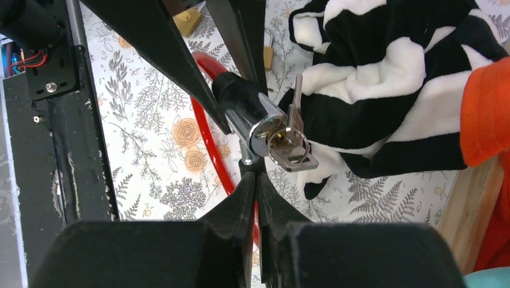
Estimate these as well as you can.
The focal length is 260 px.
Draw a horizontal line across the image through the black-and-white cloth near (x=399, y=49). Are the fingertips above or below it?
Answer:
below
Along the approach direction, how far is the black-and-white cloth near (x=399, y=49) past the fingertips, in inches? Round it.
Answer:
6 inches
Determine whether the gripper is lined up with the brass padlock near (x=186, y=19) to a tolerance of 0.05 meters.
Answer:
nope
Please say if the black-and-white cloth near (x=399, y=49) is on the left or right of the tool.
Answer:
right
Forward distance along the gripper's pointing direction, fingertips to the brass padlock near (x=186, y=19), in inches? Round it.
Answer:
12 inches
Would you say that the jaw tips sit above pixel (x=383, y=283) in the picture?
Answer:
yep
